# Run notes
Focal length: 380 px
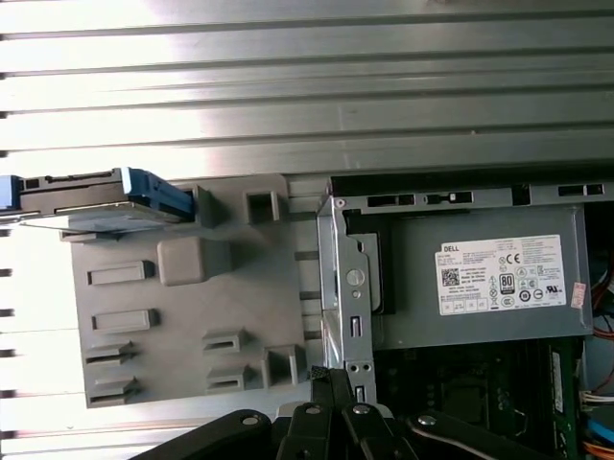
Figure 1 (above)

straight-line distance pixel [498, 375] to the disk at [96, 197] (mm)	372
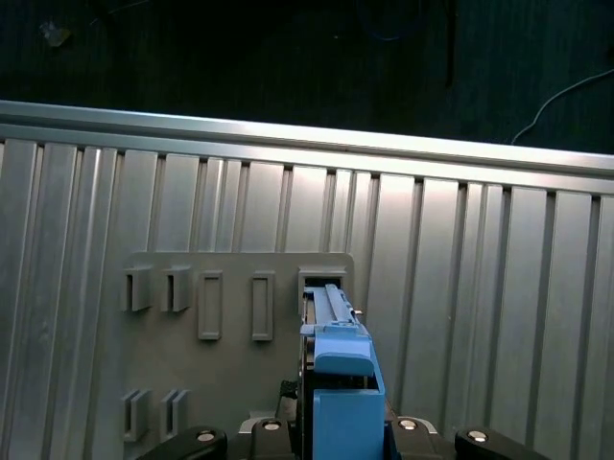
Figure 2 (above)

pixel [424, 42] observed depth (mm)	1150
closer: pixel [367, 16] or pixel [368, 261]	pixel [368, 261]
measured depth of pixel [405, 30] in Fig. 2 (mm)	1155
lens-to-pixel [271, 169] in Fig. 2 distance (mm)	348
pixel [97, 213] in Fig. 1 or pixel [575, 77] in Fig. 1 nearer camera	pixel [97, 213] in Fig. 1
